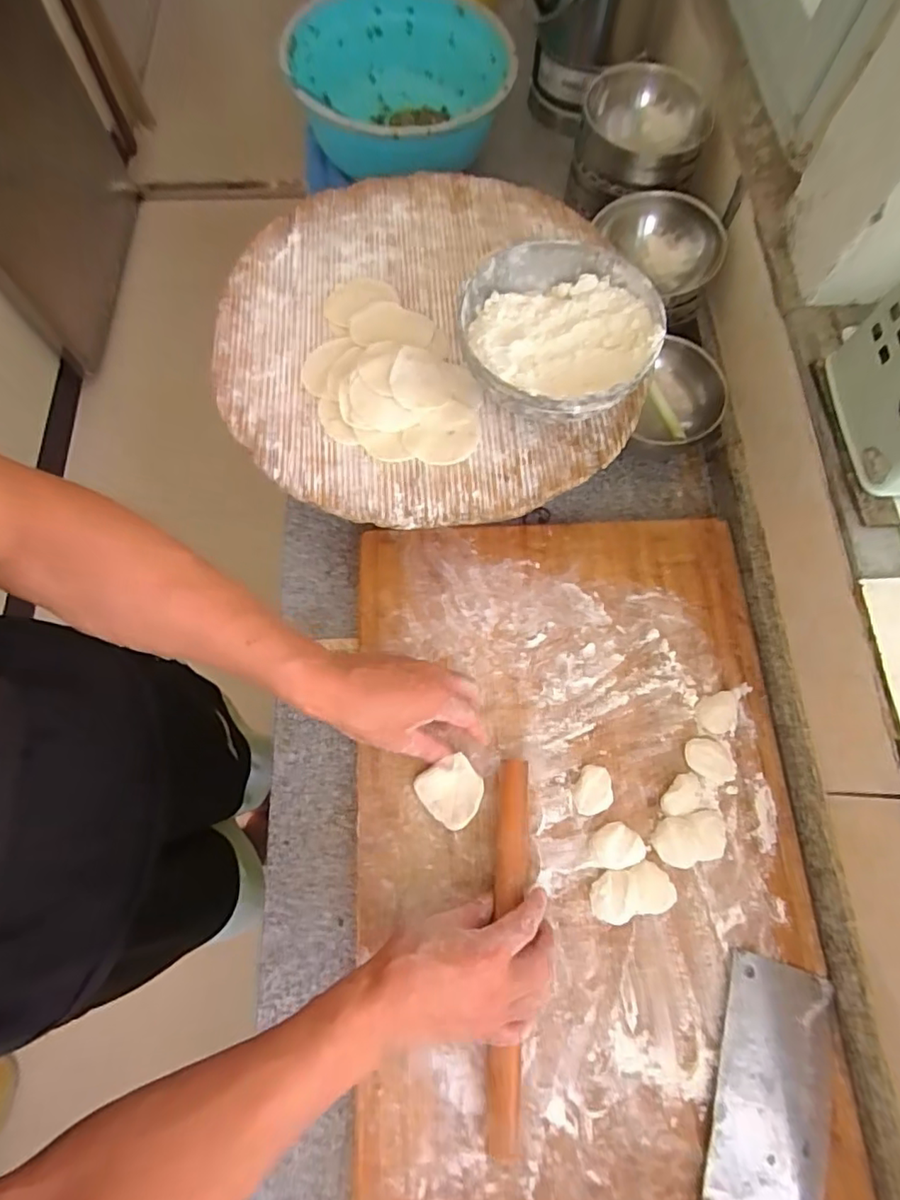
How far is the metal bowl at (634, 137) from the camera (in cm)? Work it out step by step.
Opposite edges: (578, 127), (712, 127)
Real size ≈ 14.9 cm
Apparent size = 712 - 578 = 134 px
Focal length ≈ 560 px
Depth = focal length · real size / apparent size = 560 · 14.9 / 134 = 62.3 cm
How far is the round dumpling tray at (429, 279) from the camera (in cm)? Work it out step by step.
Opposite edges: (212, 381), (646, 384)
Real size ≈ 42.4 cm
Apparent size = √((646 - 212)² + (384 - 381)²) = 434 px
Depth = focal length · real size / apparent size = 560 · 42.4 / 434 = 54.7 cm
